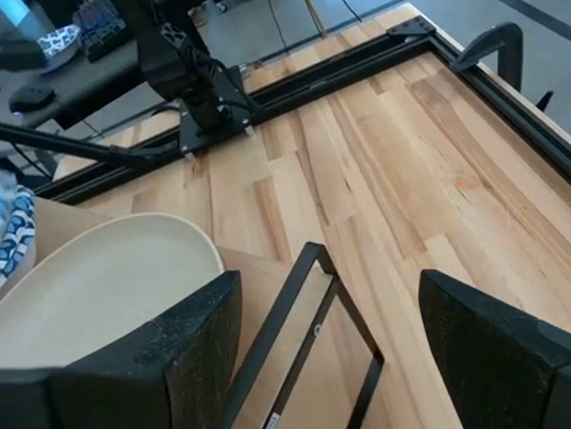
Please tell me the depth of pixel (x=279, y=82) as seen from the camera.
Answer:
68.8 centimetres
From this vantage point, how far off is pixel (x=472, y=253)?
Answer:
37.8 centimetres
Which has the larger depth value, pixel (x=132, y=349) or pixel (x=194, y=220)?
Answer:
pixel (x=194, y=220)
Which is nearer to us in this shot, pixel (x=87, y=43) or pixel (x=397, y=341)?
Answer:
pixel (x=397, y=341)
What's the depth to pixel (x=52, y=85)?
Answer:
94.2 centimetres
